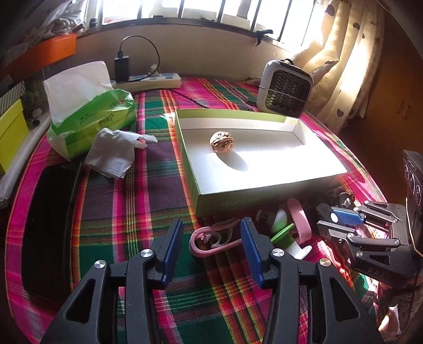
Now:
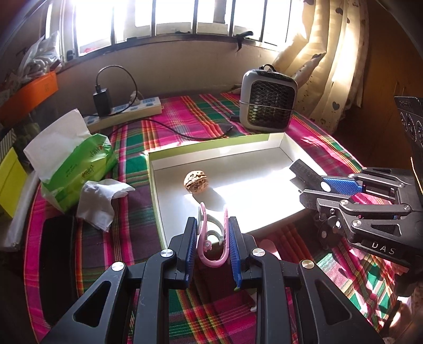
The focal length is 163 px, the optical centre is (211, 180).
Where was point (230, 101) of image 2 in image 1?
[245, 89]
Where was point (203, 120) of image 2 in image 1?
[221, 98]
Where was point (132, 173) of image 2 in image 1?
[152, 130]
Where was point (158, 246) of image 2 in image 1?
[180, 198]
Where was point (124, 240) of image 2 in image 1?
[140, 190]
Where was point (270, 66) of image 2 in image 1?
[290, 61]
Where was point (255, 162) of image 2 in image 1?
[272, 139]
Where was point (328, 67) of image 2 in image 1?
[338, 75]
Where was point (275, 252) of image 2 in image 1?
[301, 211]
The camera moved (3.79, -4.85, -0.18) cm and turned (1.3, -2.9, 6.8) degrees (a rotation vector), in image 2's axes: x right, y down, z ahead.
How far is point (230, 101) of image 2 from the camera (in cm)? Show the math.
In image 1: (245, 89)
Lens distortion: too large to triangulate
Depth by eye ≈ 45.9 cm
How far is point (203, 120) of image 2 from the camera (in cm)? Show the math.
In image 1: (221, 98)
Lens distortion: too large to triangulate
Depth by eye ≈ 36.1 cm
